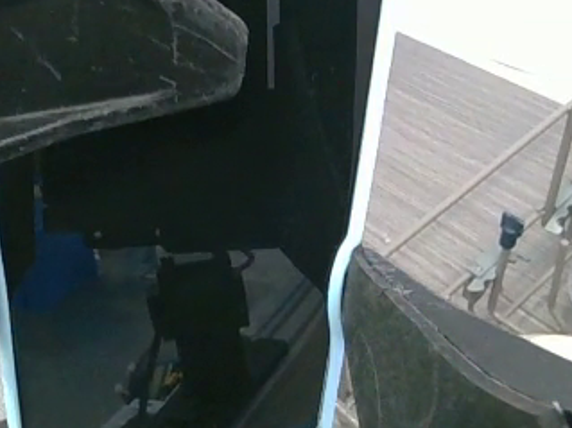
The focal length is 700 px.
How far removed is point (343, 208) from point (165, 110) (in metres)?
0.045

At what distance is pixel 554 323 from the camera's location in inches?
19.07

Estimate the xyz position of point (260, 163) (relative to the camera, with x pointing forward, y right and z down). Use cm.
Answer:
(13.3, -0.5, -0.9)

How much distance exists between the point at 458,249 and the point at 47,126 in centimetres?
47.5

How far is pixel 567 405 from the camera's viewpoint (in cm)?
7.2

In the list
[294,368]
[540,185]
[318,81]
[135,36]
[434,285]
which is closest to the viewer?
[135,36]

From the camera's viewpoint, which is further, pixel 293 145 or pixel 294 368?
pixel 294 368

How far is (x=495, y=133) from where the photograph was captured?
0.632 meters

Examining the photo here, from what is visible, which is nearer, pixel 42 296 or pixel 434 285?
pixel 42 296

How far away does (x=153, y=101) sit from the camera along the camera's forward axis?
0.106 meters

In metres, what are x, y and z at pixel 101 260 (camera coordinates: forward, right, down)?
(0.137, -0.037, 0.009)

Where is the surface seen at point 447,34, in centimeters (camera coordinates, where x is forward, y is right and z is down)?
(75.9, 16.7, -18.9)

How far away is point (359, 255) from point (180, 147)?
0.041 metres

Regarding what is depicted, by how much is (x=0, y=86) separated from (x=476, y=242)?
0.489 meters

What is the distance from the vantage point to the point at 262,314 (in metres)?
0.148

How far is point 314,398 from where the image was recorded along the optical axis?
160 mm

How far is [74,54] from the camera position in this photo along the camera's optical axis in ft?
0.318

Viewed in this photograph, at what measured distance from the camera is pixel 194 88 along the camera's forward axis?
10.8cm

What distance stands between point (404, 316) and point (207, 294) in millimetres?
48

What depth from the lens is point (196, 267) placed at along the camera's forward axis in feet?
0.464

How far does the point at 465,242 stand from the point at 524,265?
0.142ft

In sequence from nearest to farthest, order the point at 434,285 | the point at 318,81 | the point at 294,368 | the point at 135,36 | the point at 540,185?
the point at 135,36, the point at 318,81, the point at 294,368, the point at 434,285, the point at 540,185
